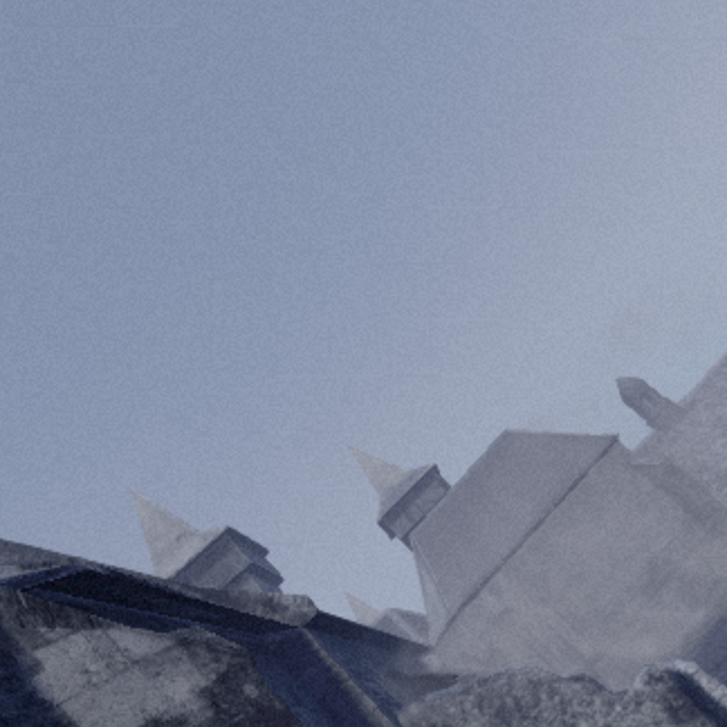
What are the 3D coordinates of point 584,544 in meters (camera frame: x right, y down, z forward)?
(8.96, 7.28, 27.19)

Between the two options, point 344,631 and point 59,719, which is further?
point 344,631

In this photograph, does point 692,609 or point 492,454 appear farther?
point 492,454

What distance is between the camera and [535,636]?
88.6 ft

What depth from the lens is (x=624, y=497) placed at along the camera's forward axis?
89.2 feet

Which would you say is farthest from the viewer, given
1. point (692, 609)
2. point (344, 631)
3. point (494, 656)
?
point (494, 656)

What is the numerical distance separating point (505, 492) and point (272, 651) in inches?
772

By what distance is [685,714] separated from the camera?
35.2 feet

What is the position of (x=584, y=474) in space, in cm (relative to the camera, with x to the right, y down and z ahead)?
(908, 454, 2789)

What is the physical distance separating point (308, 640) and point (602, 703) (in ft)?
17.5

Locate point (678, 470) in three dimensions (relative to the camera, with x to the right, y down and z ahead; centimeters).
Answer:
(1228, 409, 2594)

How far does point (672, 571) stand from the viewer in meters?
25.6

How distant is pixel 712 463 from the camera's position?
38.8 m

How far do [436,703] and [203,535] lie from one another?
1736 cm

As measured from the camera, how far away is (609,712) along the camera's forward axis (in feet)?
36.5

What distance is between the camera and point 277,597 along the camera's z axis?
42.8 ft

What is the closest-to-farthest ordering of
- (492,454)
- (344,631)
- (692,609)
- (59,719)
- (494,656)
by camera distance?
(59,719) < (344,631) < (692,609) < (494,656) < (492,454)

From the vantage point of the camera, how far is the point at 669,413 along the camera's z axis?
44457mm

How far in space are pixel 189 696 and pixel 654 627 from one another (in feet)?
81.2

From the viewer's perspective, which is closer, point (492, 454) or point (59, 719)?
point (59, 719)

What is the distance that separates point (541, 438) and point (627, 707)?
20.5 metres

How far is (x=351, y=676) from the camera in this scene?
12.3 metres

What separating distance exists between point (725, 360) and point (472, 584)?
28411 mm
